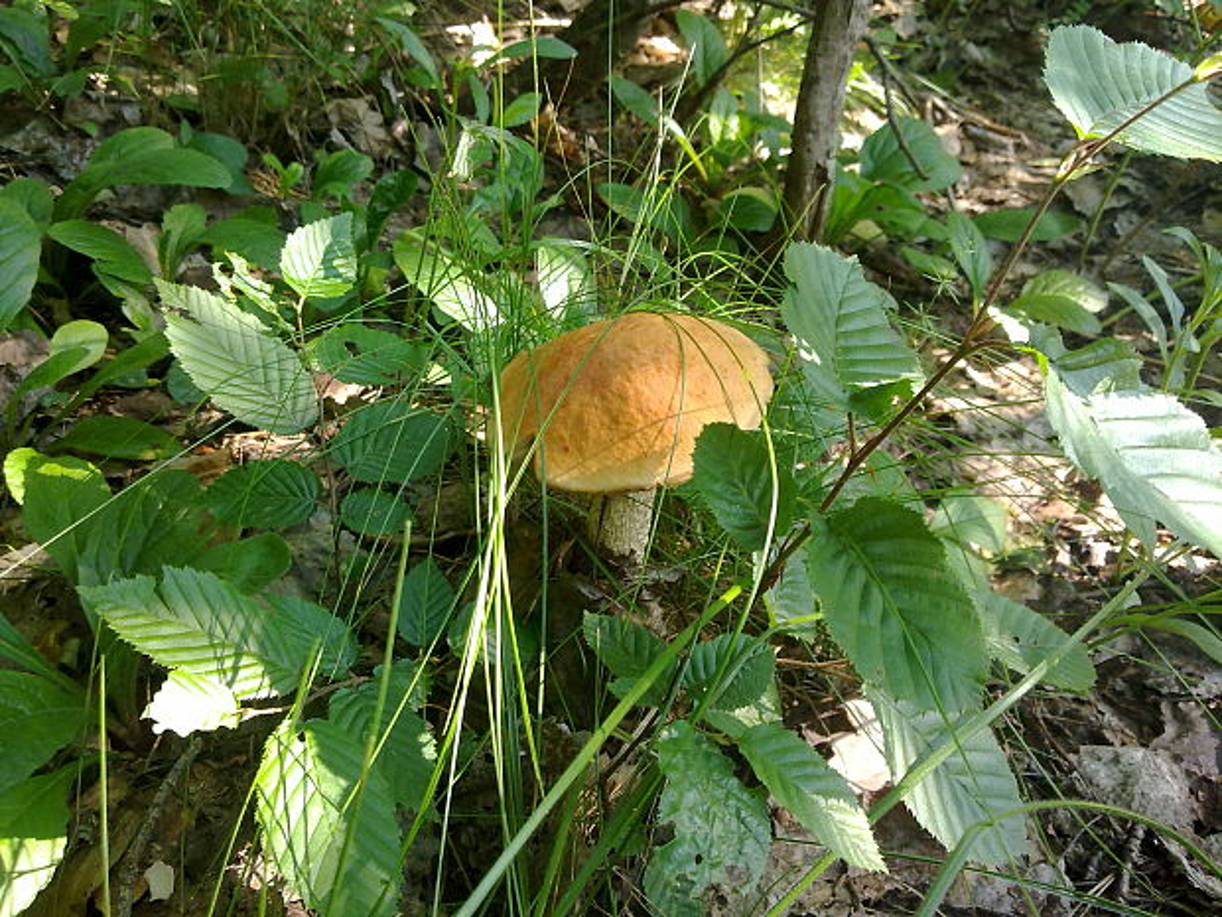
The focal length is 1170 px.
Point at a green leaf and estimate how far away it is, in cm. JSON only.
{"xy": [223, 630], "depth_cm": 39.7}
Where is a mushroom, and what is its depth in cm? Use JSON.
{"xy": [629, 411], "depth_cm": 46.0}
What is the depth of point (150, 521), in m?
0.482
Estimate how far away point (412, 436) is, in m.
0.516
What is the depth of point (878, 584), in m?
0.364
